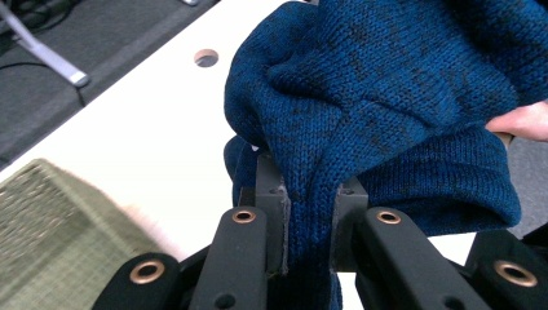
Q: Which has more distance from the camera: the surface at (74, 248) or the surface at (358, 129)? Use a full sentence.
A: Comparing how far the surface at (358, 129) and the surface at (74, 248) are from the camera, the farther is the surface at (74, 248).
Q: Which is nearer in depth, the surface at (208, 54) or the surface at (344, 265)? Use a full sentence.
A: The nearer to the camera, of the surface at (208, 54) and the surface at (344, 265), is the surface at (344, 265).
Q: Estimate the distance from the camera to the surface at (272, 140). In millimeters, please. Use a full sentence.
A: Looking through the camera, the surface at (272, 140) is about 84 mm away.
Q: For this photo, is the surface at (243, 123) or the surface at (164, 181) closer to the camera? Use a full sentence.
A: In the comparison between the surface at (243, 123) and the surface at (164, 181), the closer to the camera is the surface at (243, 123).
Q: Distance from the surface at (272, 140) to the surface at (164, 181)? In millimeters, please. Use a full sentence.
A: A straight line from the surface at (164, 181) to the surface at (272, 140) would be 366 mm long.
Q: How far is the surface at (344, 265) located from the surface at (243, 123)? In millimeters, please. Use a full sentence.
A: Between the surface at (344, 265) and the surface at (243, 123), the distance is 58 mm.
